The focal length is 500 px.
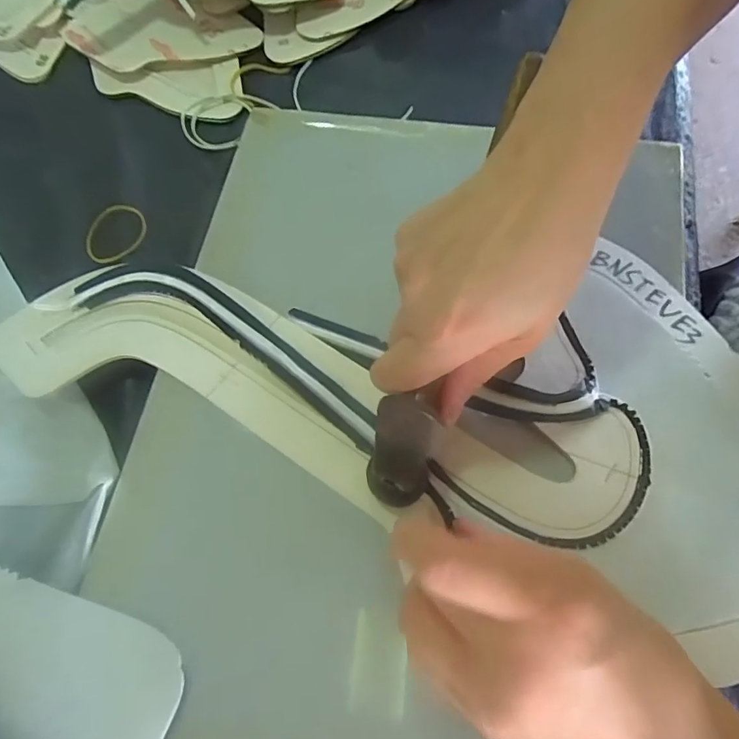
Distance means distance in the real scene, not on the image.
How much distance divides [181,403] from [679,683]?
0.831 feet

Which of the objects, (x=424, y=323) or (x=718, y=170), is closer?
(x=424, y=323)

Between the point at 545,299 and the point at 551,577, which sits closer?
the point at 551,577

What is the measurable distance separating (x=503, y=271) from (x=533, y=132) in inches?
2.31

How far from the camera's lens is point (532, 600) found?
0.153 m

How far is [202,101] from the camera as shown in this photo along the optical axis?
38.9 cm

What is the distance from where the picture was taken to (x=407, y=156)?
358mm

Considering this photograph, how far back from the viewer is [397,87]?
0.390 metres

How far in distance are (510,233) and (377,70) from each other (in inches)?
10.65

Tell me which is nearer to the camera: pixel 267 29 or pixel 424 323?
pixel 424 323

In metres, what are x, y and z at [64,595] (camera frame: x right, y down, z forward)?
(-0.151, 0.112, 0.238)

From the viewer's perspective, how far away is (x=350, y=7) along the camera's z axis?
0.419m

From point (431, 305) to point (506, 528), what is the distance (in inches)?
4.56

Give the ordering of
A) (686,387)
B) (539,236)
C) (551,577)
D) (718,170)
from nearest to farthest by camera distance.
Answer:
(551,577), (539,236), (686,387), (718,170)

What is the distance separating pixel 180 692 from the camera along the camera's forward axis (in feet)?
0.706

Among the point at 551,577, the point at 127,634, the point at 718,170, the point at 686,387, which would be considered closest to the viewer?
the point at 551,577

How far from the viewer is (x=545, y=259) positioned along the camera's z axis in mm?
200

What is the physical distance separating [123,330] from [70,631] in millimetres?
162

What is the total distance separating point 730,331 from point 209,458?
1.134 feet

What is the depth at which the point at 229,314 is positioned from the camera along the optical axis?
11.28 inches

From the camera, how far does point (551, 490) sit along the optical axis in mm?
243

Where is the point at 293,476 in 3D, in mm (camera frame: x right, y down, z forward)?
(-40, 57, 257)

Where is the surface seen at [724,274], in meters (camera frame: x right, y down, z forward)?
(0.285, -0.075, 0.408)
